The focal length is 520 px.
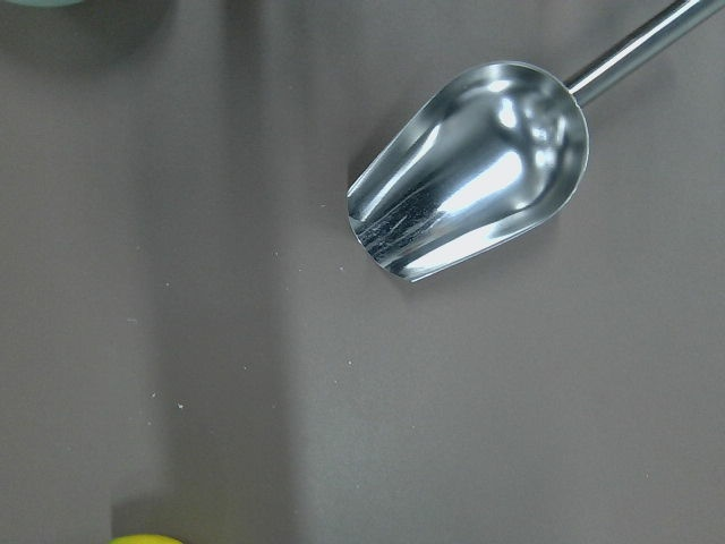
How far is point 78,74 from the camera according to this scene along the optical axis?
1.092ft

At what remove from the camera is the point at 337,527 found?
36.0 centimetres

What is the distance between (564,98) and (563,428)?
0.699ft

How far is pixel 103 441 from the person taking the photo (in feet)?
1.165

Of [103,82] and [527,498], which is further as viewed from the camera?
[527,498]

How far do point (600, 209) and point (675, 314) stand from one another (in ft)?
0.284

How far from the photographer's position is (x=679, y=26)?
27.8cm

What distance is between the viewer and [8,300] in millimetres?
347

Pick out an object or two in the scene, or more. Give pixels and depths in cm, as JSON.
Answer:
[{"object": "scoop", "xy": [476, 170], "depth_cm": 31.6}]

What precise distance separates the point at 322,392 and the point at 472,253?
5.34 inches

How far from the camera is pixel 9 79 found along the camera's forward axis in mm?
333

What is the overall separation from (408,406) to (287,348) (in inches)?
3.54

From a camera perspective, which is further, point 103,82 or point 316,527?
point 316,527

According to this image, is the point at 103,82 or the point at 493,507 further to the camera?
the point at 493,507

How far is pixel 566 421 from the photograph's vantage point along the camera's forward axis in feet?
1.154

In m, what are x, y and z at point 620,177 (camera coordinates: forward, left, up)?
(0.337, -0.165, 0.060)

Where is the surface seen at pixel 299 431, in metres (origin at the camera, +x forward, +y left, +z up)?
(0.354, 0.043, -0.109)

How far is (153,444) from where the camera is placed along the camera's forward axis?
1.165 feet
